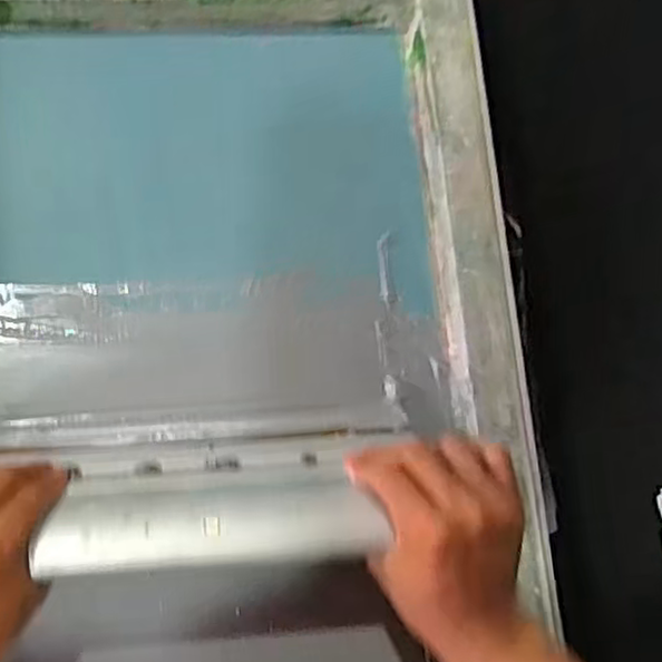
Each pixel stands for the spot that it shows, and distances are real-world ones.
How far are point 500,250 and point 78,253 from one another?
0.982 feet

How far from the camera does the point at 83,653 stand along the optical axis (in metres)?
0.417

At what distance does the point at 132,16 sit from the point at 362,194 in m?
0.214

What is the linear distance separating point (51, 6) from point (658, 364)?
52.5 cm

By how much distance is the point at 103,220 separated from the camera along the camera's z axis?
0.530 metres

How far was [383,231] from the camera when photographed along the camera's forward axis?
23.25 inches

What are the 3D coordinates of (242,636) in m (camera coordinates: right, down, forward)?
(-0.057, 0.200, 0.452)

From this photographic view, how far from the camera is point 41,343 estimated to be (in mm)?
493

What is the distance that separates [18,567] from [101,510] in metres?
0.060

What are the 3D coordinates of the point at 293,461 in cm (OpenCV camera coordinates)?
(-2.5, 8.4, 46.5)

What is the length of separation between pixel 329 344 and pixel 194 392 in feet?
0.339

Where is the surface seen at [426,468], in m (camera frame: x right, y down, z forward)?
(0.051, 0.080, 0.425)

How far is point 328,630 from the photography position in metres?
0.469

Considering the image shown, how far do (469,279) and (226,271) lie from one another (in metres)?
0.171

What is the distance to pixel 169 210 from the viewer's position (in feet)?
1.778

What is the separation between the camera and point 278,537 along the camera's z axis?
407 millimetres

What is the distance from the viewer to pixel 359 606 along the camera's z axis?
47.9 cm

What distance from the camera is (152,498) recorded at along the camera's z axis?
41.1 centimetres
